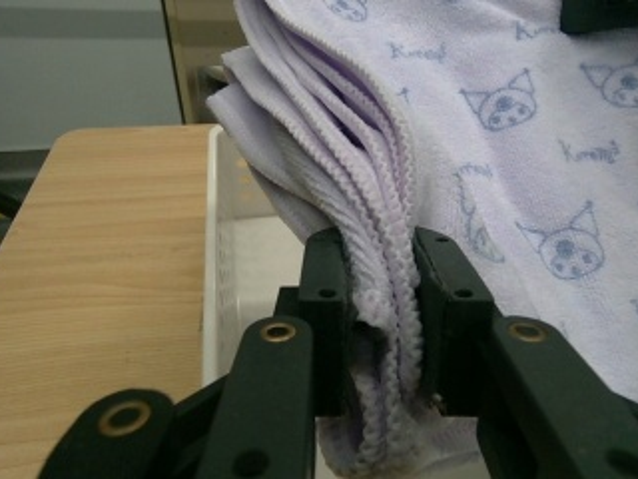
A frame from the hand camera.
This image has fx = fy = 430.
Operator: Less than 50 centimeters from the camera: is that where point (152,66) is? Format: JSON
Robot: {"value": false}
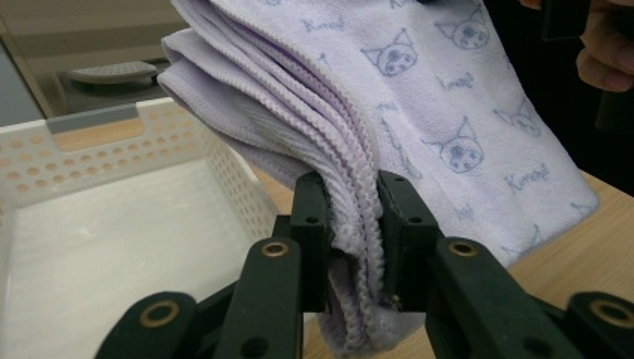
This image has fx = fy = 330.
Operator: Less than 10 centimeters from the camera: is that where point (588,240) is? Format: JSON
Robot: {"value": false}
